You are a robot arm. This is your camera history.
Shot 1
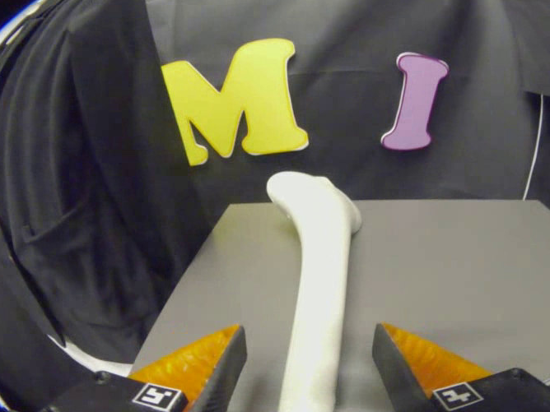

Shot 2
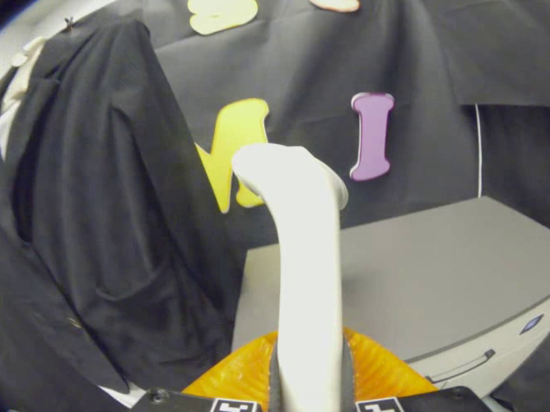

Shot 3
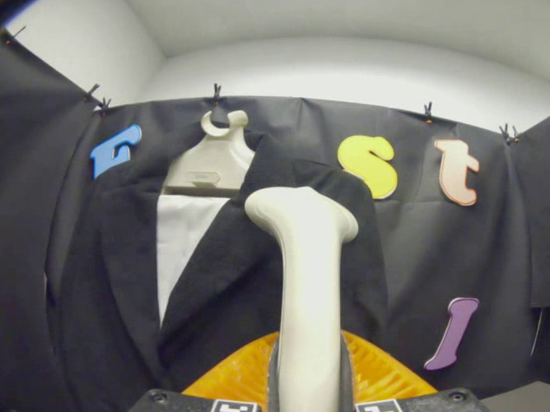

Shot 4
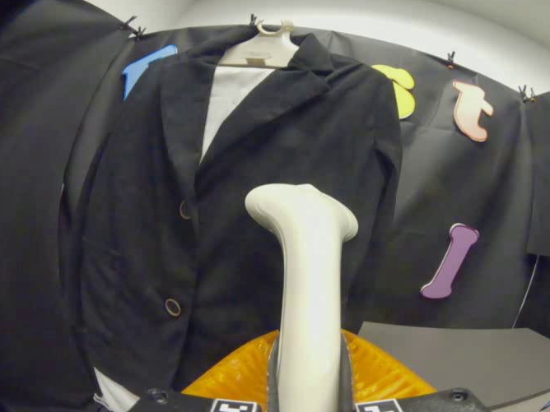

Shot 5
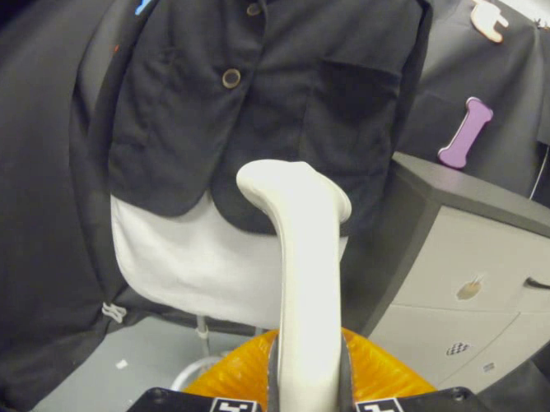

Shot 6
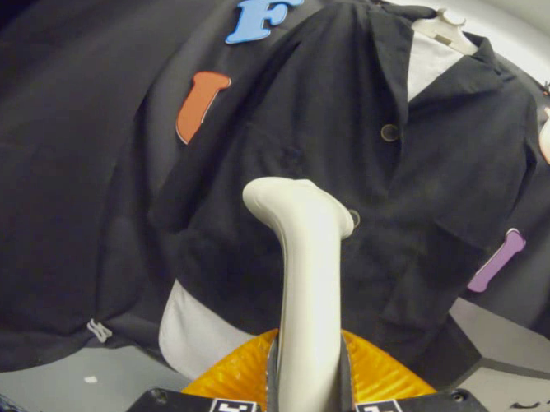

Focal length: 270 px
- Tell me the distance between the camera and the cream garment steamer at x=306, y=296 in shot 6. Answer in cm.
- 11.8 cm or so.
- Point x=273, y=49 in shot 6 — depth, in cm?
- It's about 30.6 cm away.
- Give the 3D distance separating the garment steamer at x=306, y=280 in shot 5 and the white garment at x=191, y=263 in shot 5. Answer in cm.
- It comes to 25.1 cm.
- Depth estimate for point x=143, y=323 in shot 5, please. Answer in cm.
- Roughly 117.8 cm from the viewpoint.
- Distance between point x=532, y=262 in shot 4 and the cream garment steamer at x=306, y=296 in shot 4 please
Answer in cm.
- The distance is about 110.6 cm.
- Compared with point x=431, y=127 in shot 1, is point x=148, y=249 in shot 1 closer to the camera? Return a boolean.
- true
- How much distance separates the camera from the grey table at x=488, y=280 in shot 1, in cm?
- Maybe 17.1 cm.
